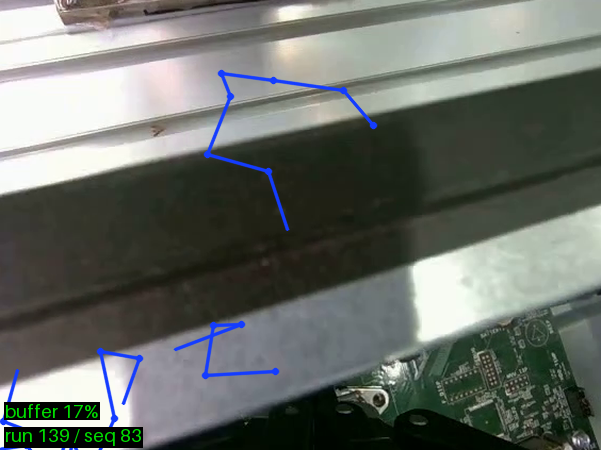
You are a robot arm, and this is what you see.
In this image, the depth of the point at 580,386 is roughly 22 cm.
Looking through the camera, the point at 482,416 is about 19 cm away.
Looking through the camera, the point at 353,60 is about 23 cm away.
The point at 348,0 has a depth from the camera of 23 cm.
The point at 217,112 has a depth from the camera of 21 cm.
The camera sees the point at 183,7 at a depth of 21 cm.
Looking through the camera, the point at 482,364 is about 19 cm away.
